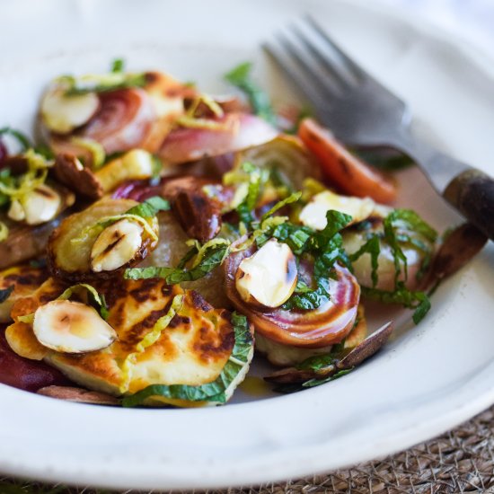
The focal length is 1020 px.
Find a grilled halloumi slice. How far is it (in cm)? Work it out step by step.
Location: (158, 359)
Endpoints: (9, 327), (250, 357)
Size in pixels = sqrt((250 - 9)^2 + (357 - 327)^2) = 243 px
Real size: about 6.4 cm
Depth = focal length * real size / size in pixels = 1020 * 6.4 / 243 = 26.9 cm
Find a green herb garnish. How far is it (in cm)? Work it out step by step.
Location: (180, 270)
Endpoints: (126, 278), (227, 253)
Size in pixels = sqrt((227 - 126)^2 + (278 - 253)^2) = 104 px
Real size: about 2.9 cm
Depth = focal length * real size / size in pixels = 1020 * 2.9 / 104 = 28.4 cm
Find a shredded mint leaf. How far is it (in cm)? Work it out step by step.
Location: (209, 388)
Endpoints: (124, 406), (252, 346)
Size in pixels = sqrt((252 - 124)^2 + (406 - 346)^2) = 141 px
Real size: about 3.7 cm
Depth = focal length * real size / size in pixels = 1020 * 3.7 / 141 = 26.8 cm
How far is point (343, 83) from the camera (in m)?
0.38
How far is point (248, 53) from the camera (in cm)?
40.4
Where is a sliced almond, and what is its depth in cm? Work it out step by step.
Location: (71, 327)
Endpoints: (34, 319), (116, 337)
Size in pixels = sqrt((116 - 34)^2 + (337 - 319)^2) = 84 px
Real size: about 2.2 cm
Depth = focal length * real size / size in pixels = 1020 * 2.2 / 84 = 26.7 cm
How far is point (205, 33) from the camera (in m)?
0.40
